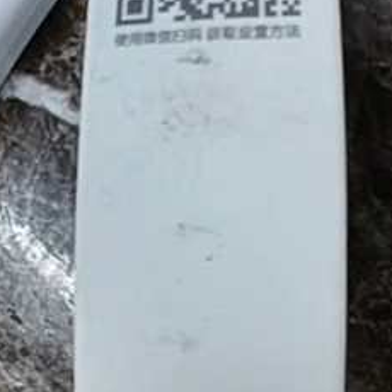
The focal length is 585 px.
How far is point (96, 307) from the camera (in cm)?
7.2
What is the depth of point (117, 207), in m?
0.073
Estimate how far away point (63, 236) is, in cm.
10.8
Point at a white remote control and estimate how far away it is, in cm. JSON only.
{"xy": [210, 169], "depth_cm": 7.2}
